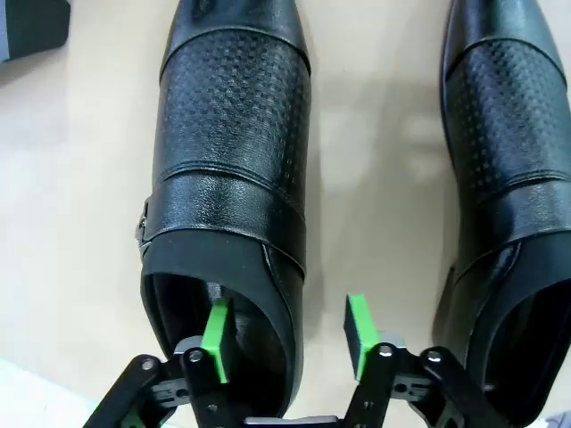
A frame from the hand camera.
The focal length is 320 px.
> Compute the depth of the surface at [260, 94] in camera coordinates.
Close to 13.5 cm.
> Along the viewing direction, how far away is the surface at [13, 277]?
Looks like 26.6 cm.
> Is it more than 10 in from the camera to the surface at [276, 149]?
No.
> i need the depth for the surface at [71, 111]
About 20.3 cm.
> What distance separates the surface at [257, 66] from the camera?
It's 13.6 cm away.
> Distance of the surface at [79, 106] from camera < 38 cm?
Yes.
